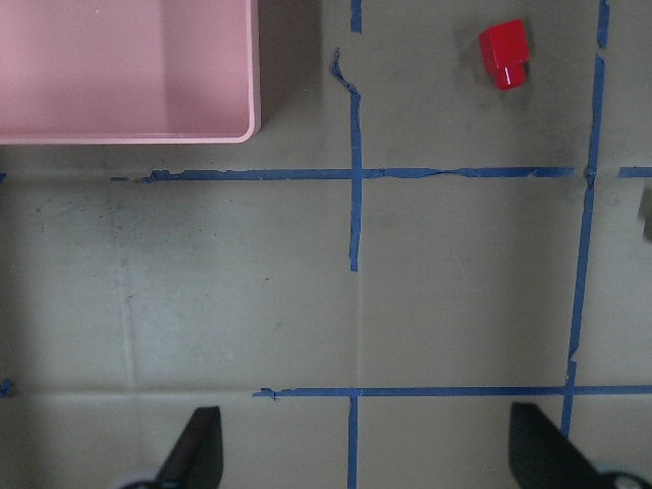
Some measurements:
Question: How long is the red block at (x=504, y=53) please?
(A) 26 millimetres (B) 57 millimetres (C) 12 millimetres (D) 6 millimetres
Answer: B

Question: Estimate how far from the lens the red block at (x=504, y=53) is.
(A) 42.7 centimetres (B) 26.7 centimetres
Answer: A

